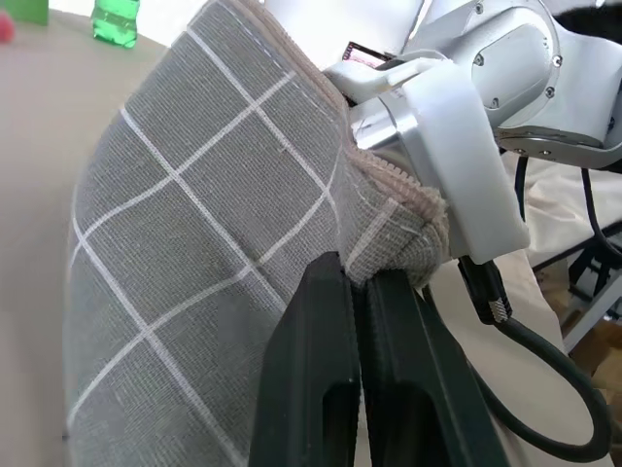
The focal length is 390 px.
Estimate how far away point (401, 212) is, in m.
0.071
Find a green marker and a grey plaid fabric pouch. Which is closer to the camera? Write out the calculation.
Green marker: at (113, 17), depth ≈ 56.1 cm
Grey plaid fabric pouch: at (227, 175), depth ≈ 11.7 cm
Compare the depths: 11.7 < 56.1
Closer: grey plaid fabric pouch
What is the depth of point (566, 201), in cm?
71.1
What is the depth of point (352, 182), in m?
0.073
